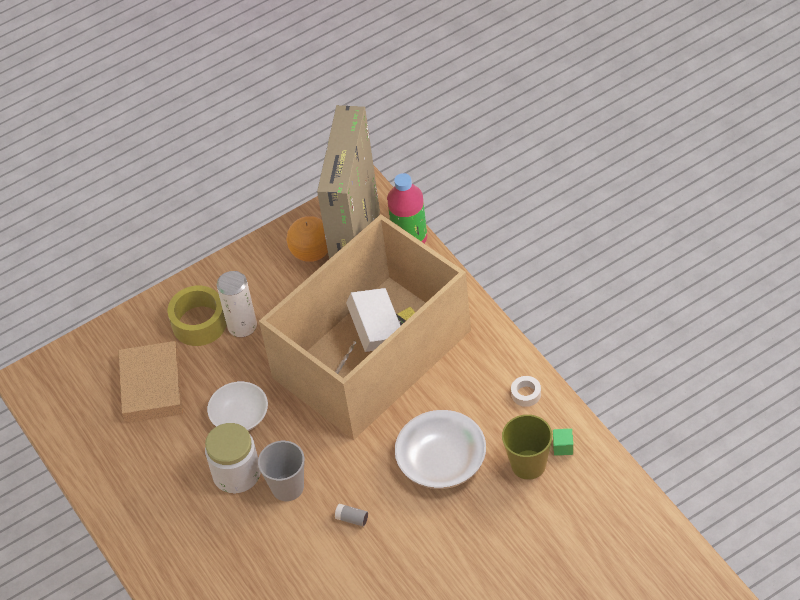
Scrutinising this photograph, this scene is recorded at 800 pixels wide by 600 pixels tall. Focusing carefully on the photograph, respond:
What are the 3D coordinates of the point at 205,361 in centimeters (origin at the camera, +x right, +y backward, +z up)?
(-34.5, -345.4, -10.9)

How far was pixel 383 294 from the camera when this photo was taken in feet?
11.027

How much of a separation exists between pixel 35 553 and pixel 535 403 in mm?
1468

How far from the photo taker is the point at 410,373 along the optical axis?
335.6 cm

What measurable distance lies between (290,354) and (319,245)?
1.006ft

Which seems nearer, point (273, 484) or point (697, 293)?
point (273, 484)

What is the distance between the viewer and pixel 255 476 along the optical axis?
3.274 metres

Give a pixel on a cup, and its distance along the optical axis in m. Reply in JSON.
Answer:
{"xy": [527, 445], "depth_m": 3.274}

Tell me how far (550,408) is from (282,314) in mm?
485

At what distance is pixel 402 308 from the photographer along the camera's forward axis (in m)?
3.484

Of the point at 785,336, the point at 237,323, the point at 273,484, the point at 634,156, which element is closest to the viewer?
the point at 273,484

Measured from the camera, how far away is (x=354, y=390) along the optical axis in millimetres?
3234

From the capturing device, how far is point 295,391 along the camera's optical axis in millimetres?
3380

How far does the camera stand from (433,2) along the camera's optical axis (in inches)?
205.92

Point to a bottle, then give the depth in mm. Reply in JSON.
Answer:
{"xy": [407, 207], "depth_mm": 3472}

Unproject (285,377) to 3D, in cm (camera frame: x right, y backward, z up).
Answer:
(-19.8, -337.1, -13.4)

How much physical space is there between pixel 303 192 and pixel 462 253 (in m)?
0.450

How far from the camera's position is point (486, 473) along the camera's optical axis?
3267mm

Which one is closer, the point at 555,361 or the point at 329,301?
the point at 329,301
